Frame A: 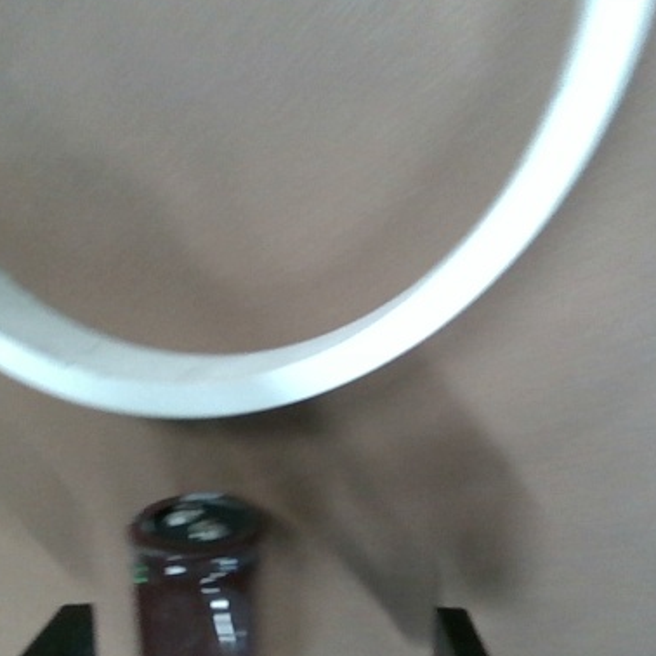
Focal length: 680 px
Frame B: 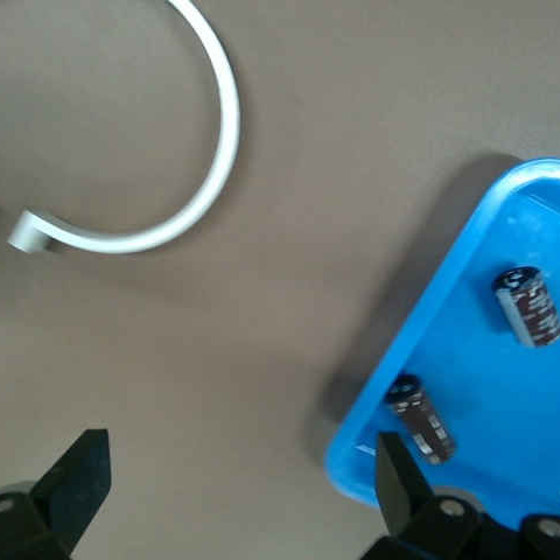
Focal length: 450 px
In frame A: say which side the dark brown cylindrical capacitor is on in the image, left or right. Left.
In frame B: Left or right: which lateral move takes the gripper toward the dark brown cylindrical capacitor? Right.
